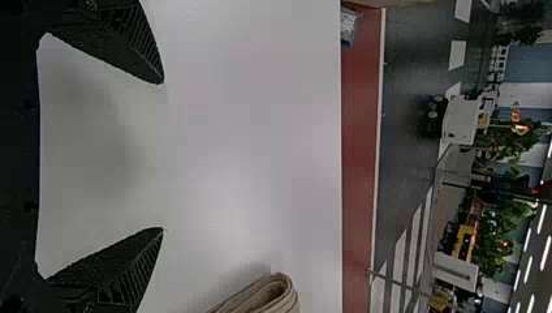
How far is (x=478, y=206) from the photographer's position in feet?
32.732

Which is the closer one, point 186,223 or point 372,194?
point 186,223

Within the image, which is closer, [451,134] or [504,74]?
[451,134]

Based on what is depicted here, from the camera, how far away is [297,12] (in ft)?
1.038

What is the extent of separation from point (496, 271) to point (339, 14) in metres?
9.801

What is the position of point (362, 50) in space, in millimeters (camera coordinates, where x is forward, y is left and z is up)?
(2328, -716, 870)

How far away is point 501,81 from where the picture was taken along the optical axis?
36.201 feet

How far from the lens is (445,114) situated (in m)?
4.213

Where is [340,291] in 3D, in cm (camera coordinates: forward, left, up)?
(54.8, -12.5, -26.6)

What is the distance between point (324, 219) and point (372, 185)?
271.4 centimetres

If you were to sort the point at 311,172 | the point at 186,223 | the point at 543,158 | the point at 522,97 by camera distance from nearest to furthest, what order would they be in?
the point at 186,223
the point at 311,172
the point at 543,158
the point at 522,97

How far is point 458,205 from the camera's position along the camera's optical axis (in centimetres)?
908.8

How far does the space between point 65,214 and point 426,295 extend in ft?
10.770

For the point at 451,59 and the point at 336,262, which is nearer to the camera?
the point at 336,262

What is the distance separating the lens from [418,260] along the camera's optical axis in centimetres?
542.1

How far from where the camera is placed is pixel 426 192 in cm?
519.9

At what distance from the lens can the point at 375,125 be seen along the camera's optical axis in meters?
2.796

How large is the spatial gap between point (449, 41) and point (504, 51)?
852.7 centimetres

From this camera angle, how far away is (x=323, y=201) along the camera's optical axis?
43.4 cm

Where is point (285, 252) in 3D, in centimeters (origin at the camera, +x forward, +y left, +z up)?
(37.5, -1.3, -12.9)

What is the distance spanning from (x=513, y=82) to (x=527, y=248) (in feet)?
20.164

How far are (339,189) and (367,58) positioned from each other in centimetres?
225.8

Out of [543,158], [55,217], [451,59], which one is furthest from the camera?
[543,158]
